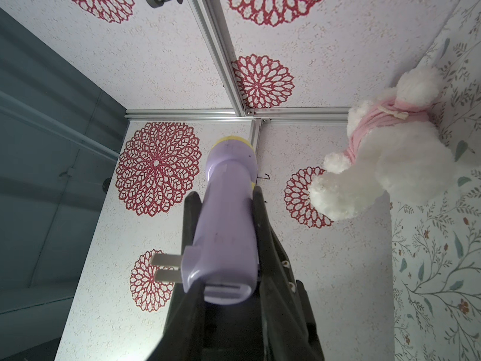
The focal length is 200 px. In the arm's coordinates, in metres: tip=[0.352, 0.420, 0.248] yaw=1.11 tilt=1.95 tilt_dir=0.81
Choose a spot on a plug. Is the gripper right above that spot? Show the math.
Plug: at (171, 260)
Going straight down, the gripper lands at: (233, 291)
Offset right in the image ≈ -0.002 m
Offset up in the image ≈ -0.008 m, after correcting for the viewing angle (in raw pixels, the point is above the landing spot)
Image right, in the arm's axes = (cos(yaw), sin(yaw)) = (cos(1.11), sin(1.11)) = (0.445, 0.896)
Image up, in the arm's axes = (-sin(yaw), cos(yaw)) = (-0.896, 0.445)
Move = offset right · image right + offset up · image up = -0.002 · (0.445, 0.896) + (-0.008) · (-0.896, 0.445) = (0.006, -0.005) m
Goal = tip + move = (0.352, 0.420) + (0.006, -0.005) = (0.358, 0.415) m
Distance to move = √(0.006² + (-0.005)²) = 0.008 m
Lined up (within 0.02 m)? 0.008 < 0.02, so yes
